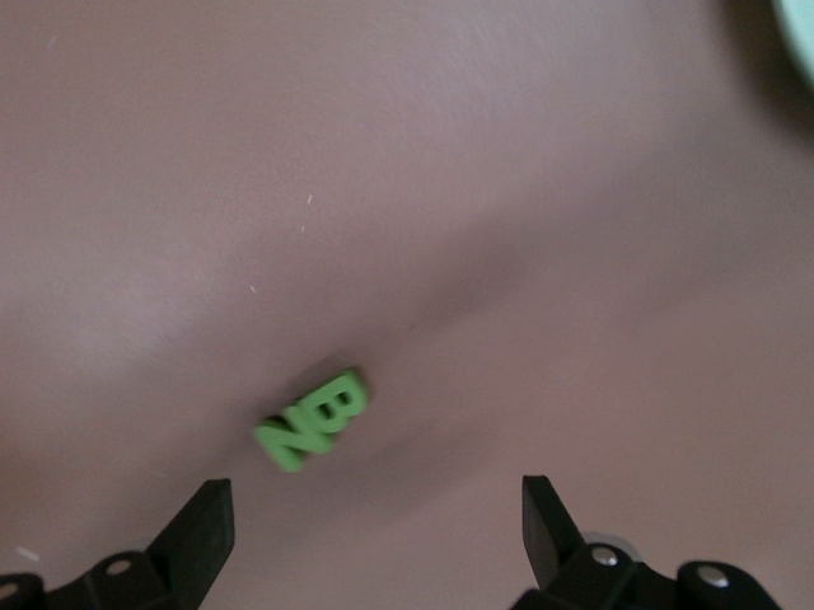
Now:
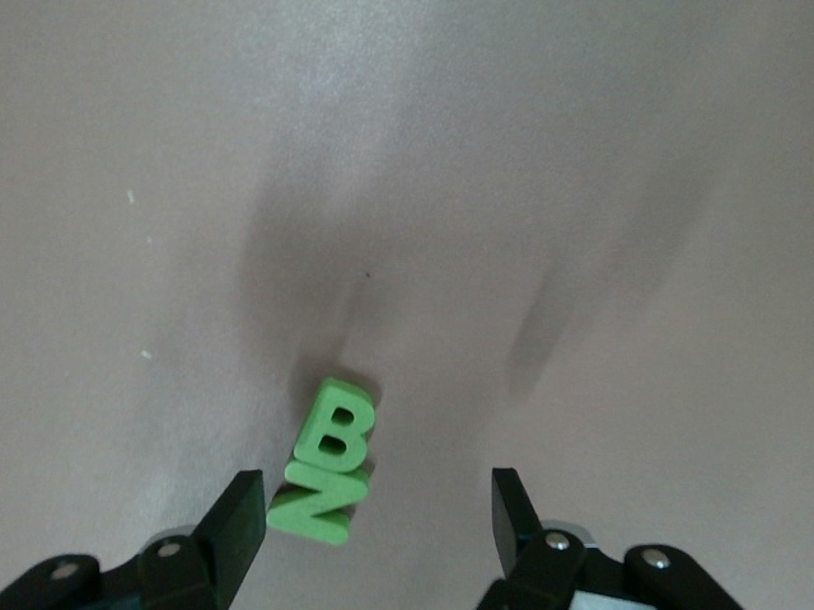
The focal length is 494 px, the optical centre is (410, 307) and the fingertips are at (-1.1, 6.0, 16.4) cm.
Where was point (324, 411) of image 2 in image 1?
[332, 389]
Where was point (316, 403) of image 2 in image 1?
[329, 382]
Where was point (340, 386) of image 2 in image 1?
[352, 378]
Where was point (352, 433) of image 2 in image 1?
[341, 412]
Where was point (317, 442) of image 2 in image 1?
[316, 405]
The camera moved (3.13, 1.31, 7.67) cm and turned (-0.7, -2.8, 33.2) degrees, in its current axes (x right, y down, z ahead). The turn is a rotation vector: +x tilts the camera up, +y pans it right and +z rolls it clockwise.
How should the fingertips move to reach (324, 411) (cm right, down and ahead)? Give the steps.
Match in image 1: (332, 389)
Lens distortion: small
With the camera's turn undone = (332, 389) rotated by (0.7, 2.8, -33.2) degrees = (411, 405)
Shift in x = 411 − 324 = 87 px
Pixels from centre = 411 − 410 = 1 px
Depth = (focal length × move right − pixels from centre × move ahead) / shift = (494 × 3.13 − 1 × 7.67) / 87 = (1546.22 − 7.67) / 87 = 1538.55 / 87 = 17.7 cm
Right of the camera = (x − centre x) × depth / focal length = (324 − 410) × 17.7 / 494 = -3.1 cm
Down from the camera = (y − centre y) × depth / focal length = (411 − 307) × 17.7 / 494 = 3.7 cm
From the fingertips = (right, down, depth) − fingertips = (-3.1, 3.7, 17.7) − (-1.1, 6.0, 16.4) = (-2.0, -2.3, 1.3) cm
Between the fingers? no
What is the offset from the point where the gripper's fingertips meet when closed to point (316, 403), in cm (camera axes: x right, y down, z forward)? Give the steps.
Match in image 1: (329, 382)
Lens distortion: small
With the camera's turn undone = (329, 382) rotated by (0.7, 2.8, -33.2) degrees = (405, 401)
Shift in x = 405 − 316 = 89 px
Pixels from centre = 405 − 410 = -5 px
Depth = (focal length × move right − pixels from centre × move ahead) / shift = (494 × 3.13 − (-5) × 7.67) / 89 = (1546.22 − (-38.35)) / 89 = 1584.57 / 89 = 17.8 cm
Right of the camera = (x − centre x) × depth / focal length = (316 − 410) × 17.8 / 494 = -3.4 cm
Down from the camera = (y − centre y) × depth / focal length = (403 − 307) × 17.8 / 494 = 3.5 cm
From the fingertips = (right, down, depth) − fingertips = (-3.4, 3.5, 17.8) − (-1.1, 6.0, 16.4) = (-2.3, -2.5, 1.4) cm
Between the fingers? no
